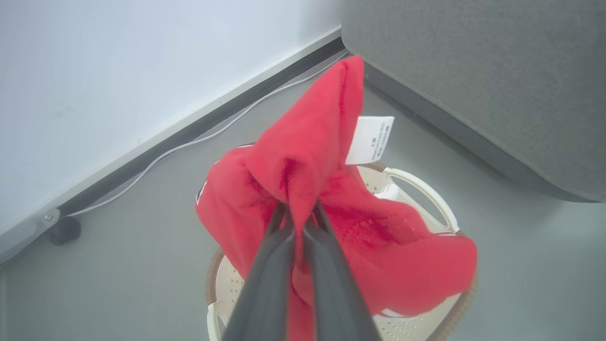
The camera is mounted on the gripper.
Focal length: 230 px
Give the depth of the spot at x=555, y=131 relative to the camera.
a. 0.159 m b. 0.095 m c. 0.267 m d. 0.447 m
c.
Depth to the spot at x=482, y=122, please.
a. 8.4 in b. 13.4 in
b.
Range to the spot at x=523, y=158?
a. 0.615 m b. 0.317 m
b.
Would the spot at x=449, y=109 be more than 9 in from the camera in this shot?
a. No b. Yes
b.
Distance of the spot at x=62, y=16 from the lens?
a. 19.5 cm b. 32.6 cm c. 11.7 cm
b.
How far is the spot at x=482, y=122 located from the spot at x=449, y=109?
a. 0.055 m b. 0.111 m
a.
